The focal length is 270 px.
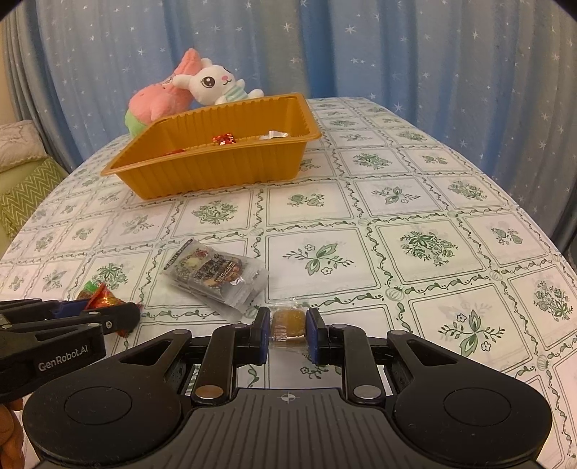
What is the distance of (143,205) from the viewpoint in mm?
320

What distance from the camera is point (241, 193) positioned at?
0.308 meters

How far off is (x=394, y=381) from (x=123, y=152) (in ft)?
1.298

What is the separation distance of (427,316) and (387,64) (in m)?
0.789

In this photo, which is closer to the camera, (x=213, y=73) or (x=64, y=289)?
(x=64, y=289)

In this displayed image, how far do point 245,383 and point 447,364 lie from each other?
0.392ft

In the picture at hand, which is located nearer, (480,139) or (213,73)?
(213,73)

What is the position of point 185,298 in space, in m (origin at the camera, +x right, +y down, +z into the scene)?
(-0.080, 0.038, 0.199)

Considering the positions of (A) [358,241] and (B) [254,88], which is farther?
(B) [254,88]

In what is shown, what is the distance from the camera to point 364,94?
0.703 meters

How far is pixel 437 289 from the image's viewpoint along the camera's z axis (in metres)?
0.179

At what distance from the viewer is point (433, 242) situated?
217mm

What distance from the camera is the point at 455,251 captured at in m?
0.205

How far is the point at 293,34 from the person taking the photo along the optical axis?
1.816 feet

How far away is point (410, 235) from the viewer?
22.7cm

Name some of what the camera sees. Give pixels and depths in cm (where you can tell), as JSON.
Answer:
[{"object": "grey snack packet", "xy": [216, 272], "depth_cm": 18.7}, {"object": "green-patterned cushion", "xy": [22, 195]}, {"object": "blue starred curtain", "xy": [397, 54], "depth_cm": 61.1}, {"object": "orange tray", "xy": [213, 170], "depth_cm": 29.4}, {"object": "red candy", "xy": [103, 299], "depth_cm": 16.3}, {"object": "clear-wrapped brown candy", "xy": [287, 321]}]

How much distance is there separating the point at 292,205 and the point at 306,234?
49 millimetres

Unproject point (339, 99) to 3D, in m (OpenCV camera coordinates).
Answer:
(0.143, -0.418, 0.657)
